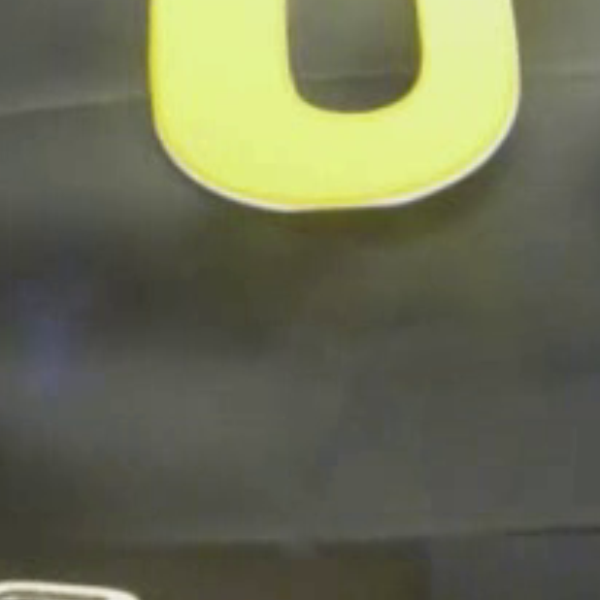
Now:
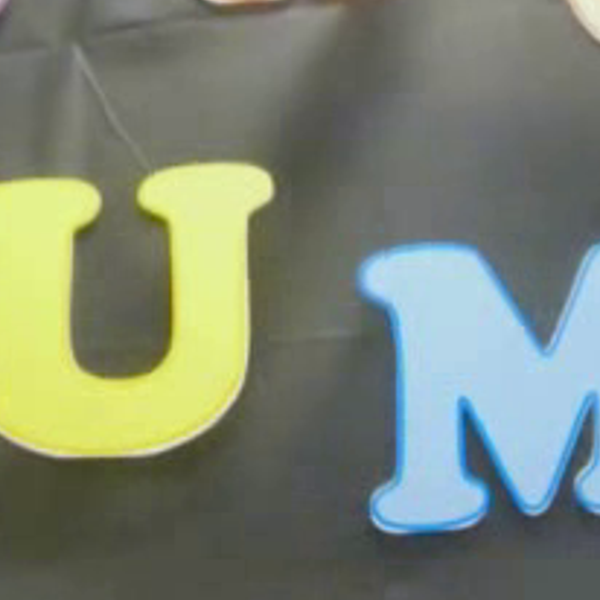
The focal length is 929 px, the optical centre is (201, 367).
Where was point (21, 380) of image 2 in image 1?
[229, 119]
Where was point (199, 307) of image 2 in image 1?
[451, 26]
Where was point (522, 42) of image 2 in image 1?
out of view
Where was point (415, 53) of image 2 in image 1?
out of view
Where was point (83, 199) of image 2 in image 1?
out of view
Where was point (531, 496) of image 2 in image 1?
out of view
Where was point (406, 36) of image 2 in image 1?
out of view
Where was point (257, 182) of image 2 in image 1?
out of view
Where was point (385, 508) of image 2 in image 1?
out of view
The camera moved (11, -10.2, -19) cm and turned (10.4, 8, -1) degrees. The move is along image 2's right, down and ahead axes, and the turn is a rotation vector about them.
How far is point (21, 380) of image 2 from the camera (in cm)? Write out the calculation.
In image 1: (229, 119)
Lens distortion: too large to triangulate
Depth by eye ≈ 96.2 cm
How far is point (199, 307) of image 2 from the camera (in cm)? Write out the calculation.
In image 1: (451, 26)
Lens distortion: too large to triangulate
Depth by eye ≈ 96.7 cm
